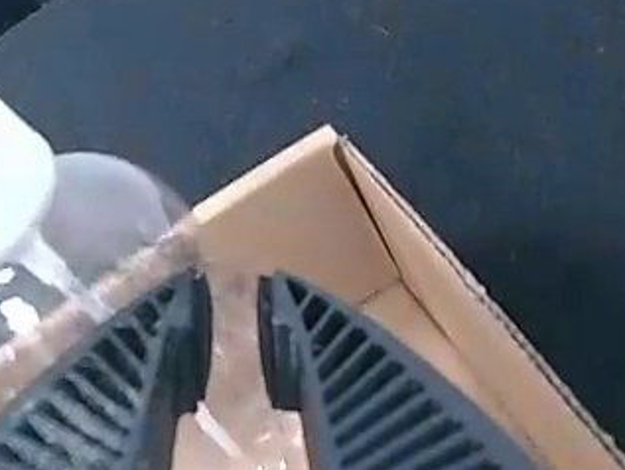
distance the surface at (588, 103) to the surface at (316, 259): 7.9cm
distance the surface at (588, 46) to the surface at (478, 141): 3.8cm
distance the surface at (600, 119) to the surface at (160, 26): 15.2cm
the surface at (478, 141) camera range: 22.0cm
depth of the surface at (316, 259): 19.0cm
